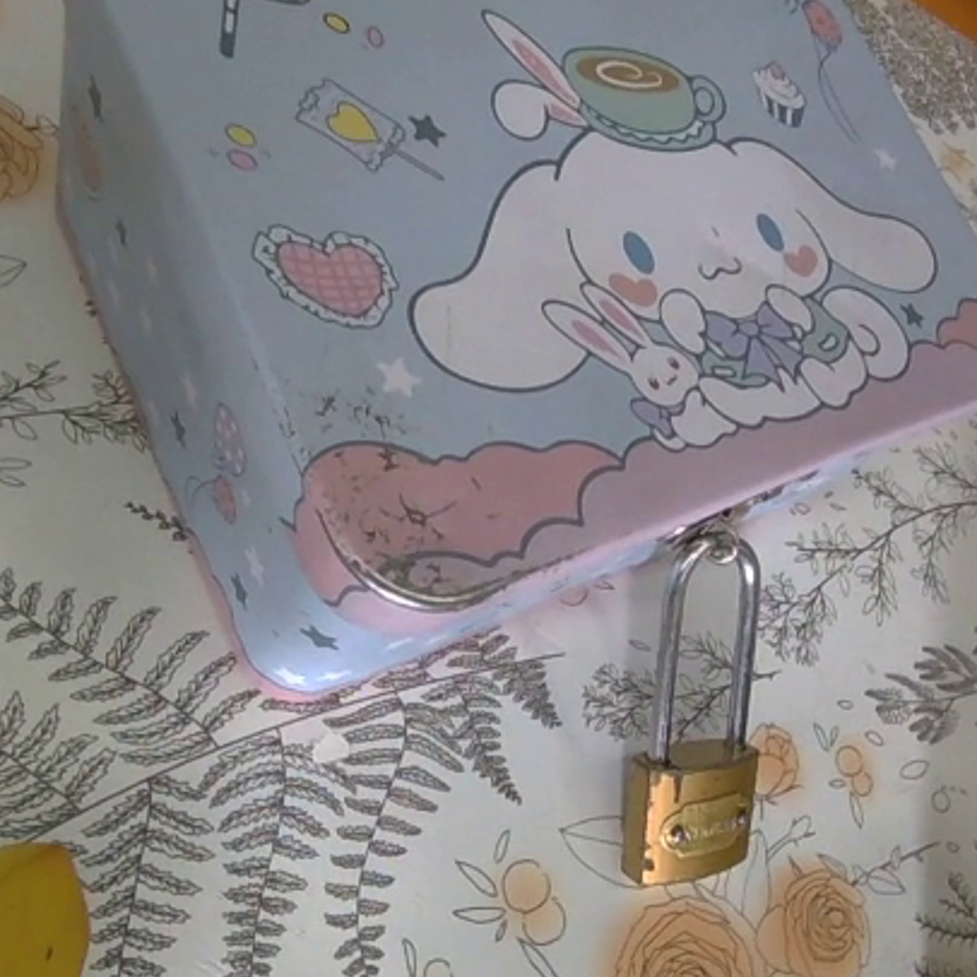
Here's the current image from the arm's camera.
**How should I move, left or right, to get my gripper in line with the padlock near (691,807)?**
right

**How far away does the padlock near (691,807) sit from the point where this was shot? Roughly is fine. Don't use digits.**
one hundred ninety-one millimetres

